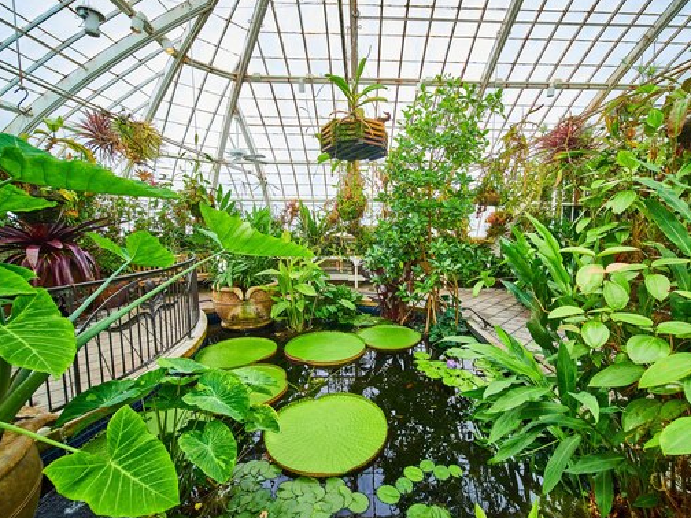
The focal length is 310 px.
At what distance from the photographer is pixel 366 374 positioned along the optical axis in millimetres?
2588

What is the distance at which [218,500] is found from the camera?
4.50 ft

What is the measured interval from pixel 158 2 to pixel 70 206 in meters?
6.35

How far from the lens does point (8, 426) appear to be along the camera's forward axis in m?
0.81

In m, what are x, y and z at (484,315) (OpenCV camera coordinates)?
(1.70, 0.68, 3.57)

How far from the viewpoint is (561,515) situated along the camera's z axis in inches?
46.4

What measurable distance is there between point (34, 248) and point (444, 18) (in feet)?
32.7

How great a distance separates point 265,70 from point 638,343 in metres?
11.4

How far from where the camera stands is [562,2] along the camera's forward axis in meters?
7.62

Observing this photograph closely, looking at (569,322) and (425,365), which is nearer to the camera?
(569,322)

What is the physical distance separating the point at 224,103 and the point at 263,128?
6.07 ft

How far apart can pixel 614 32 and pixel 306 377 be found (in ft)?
41.6

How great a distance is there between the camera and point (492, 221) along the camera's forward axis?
526 centimetres

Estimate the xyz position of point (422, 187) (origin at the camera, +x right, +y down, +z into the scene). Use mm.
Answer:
(852, -770, 3240)

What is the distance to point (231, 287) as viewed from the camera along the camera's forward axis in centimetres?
367

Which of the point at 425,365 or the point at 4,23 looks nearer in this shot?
the point at 425,365

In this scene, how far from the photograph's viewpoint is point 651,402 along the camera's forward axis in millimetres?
761

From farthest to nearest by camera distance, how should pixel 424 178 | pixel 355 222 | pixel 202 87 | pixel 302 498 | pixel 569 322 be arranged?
pixel 202 87
pixel 355 222
pixel 424 178
pixel 302 498
pixel 569 322

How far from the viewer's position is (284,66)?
9.71 metres

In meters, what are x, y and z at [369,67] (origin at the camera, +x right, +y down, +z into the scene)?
(0.83, -5.99, 9.64)

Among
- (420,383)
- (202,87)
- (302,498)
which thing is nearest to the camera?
(302,498)

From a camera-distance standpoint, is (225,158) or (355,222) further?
(225,158)

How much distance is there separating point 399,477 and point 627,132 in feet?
6.76
